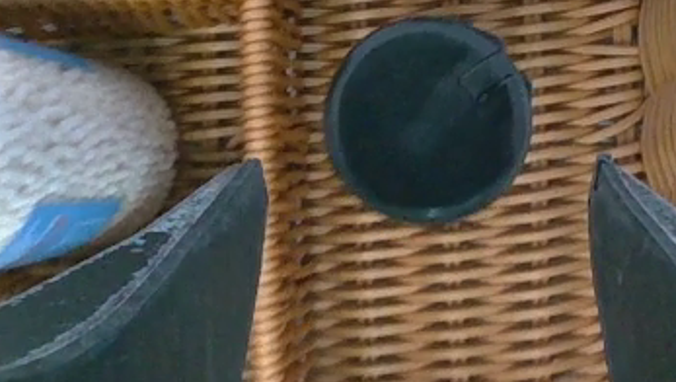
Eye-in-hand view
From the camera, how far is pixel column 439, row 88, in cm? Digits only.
15.9
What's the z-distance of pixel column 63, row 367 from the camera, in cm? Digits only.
7.2
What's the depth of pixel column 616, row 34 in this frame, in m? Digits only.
0.254
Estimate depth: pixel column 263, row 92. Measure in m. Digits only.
0.220
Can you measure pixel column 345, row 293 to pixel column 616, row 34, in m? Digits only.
0.118
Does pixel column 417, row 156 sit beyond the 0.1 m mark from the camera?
yes
